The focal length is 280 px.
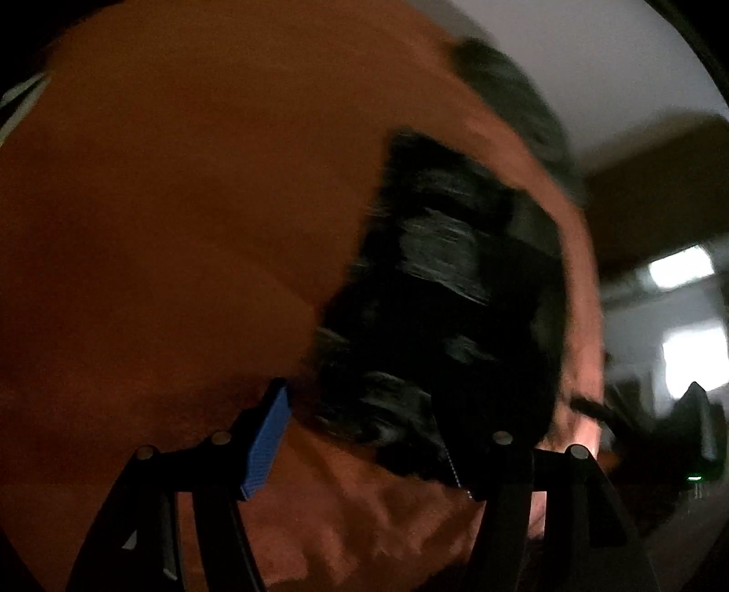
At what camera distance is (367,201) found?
0.205 meters

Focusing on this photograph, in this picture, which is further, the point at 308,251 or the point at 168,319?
the point at 308,251

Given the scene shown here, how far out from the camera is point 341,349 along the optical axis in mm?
163

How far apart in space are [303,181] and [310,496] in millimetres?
202

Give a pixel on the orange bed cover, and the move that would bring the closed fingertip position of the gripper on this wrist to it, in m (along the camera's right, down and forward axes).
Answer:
(173, 219), offset (-0.108, -0.084, -0.002)

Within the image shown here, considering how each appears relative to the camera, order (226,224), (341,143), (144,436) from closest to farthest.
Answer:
(144,436) → (226,224) → (341,143)

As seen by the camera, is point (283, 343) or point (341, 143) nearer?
point (283, 343)

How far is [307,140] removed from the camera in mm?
190

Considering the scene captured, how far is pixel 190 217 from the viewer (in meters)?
0.134

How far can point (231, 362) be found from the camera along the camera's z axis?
0.131 meters

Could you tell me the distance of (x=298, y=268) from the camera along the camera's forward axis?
164mm

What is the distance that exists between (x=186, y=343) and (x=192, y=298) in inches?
0.95

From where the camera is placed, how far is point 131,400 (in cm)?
9.7

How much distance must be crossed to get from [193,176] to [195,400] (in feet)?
0.431

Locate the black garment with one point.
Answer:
(456,310)

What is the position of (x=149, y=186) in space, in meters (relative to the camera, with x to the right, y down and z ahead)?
(-0.128, -0.071, 0.121)

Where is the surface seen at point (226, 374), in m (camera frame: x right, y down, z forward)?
(-0.070, 0.035, 0.128)

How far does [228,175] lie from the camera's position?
151 mm

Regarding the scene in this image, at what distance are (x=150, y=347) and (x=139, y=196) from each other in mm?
89
